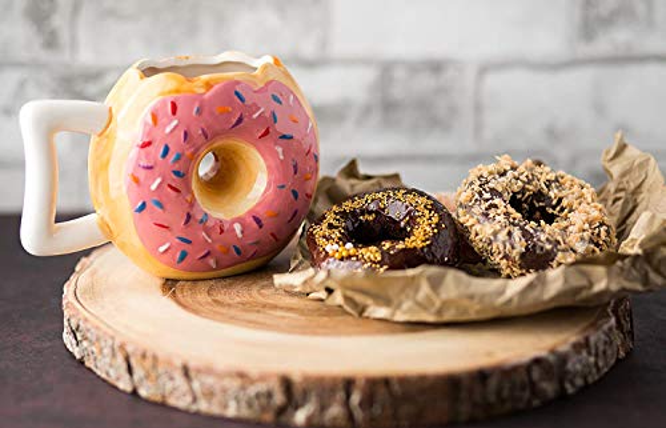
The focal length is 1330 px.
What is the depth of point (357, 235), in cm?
75.8
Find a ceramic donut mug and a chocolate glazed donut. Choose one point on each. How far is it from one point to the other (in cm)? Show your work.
Ceramic donut mug: pixel (180, 167), depth ~ 71.4 cm
Chocolate glazed donut: pixel (385, 232), depth ~ 75.7 cm
Gap across the image ~ 11.7 cm
Depth gap = 75.7 - 71.4 = 4.3 cm
Straight-line distance = sqrt(gap across the image**2 + depth gap**2) = sqrt(11.7**2 + 4.3**2) = 12.5 cm
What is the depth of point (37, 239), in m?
0.714
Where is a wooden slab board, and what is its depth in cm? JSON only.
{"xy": [323, 351], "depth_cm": 62.7}
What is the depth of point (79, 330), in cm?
68.0
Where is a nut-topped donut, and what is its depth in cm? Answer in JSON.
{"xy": [530, 216], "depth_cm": 78.6}
